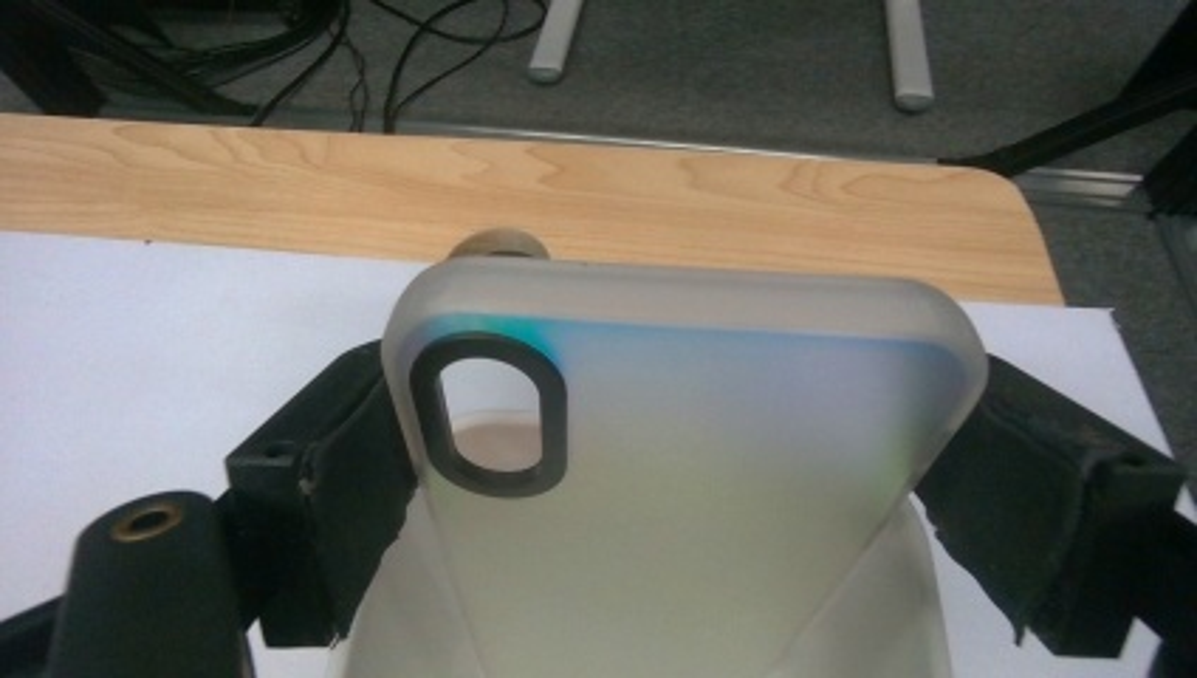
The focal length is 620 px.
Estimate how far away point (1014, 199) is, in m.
0.300
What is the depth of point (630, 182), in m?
0.311
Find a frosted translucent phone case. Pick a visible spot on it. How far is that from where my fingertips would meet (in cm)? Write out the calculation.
Where the fingertips would meet: at (645, 373), depth: about 11.2 cm
Frosted translucent phone case: at (642, 549), depth: about 8.9 cm
Ahead = object depth - fingertip depth = 8.9 - 11.2 = -2.3 cm
Right of the fingertips: about -0.2 cm
Down from the fingertips: about 2.4 cm
Straight-line distance = sqrt(ahead^2 + right^2 + down^2) = sqrt((-2.3)^2 + (-0.2)^2 + 2.4^2) = 3.3 cm
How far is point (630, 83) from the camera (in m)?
1.305
